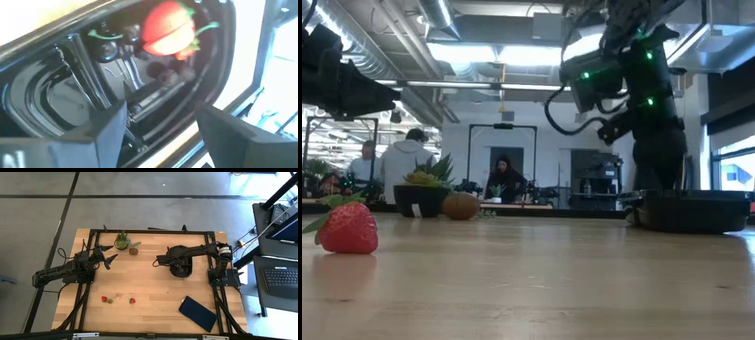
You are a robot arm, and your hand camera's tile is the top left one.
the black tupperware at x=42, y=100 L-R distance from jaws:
left: 10.0 centimetres
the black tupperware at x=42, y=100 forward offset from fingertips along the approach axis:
1.7 centimetres
